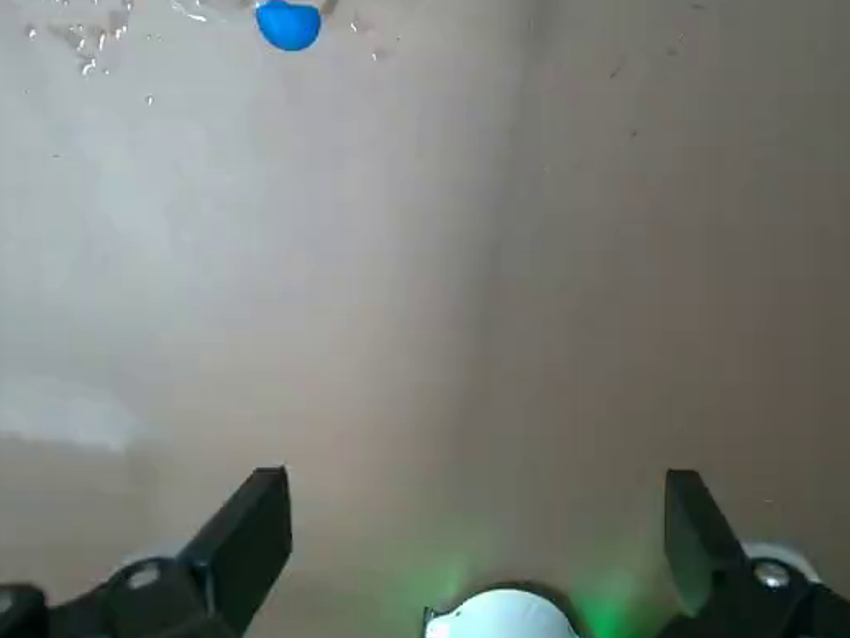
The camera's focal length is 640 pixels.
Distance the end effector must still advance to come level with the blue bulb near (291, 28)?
That'd be 0.225 m.
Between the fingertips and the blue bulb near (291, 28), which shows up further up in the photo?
The blue bulb near (291, 28) is further up in the photo.
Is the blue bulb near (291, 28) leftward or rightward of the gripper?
Looks like left.
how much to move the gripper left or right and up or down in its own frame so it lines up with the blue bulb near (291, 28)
It's 0.122 m left and 0.158 m up.
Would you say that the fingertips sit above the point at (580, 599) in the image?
Yes.
